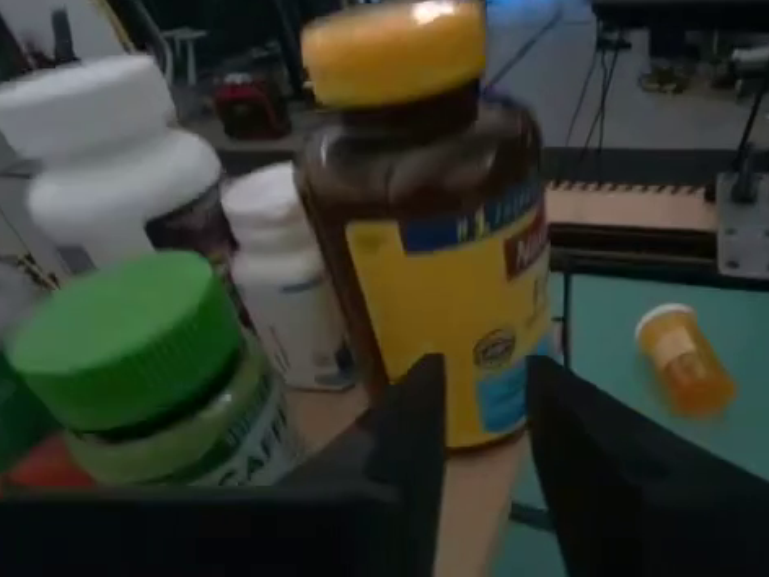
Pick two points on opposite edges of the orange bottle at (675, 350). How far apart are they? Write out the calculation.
True span: about 8.1 cm
Endpoints: (653, 310), (711, 416)
Apparent span = sqrt((711 - 653)^2 + (416 - 310)^2) = 121 px
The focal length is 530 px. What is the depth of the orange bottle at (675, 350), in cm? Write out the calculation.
Distance from the camera = focal length * true span / apparent span = 530 * 8.1 / 121 = 35.5 cm
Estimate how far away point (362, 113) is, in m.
0.13
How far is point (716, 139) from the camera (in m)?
2.60
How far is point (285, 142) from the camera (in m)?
3.51
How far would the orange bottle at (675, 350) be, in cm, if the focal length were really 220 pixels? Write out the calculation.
Distance from the camera = focal length * true span / apparent span = 220 * 8.1 / 121 = 14.7 cm
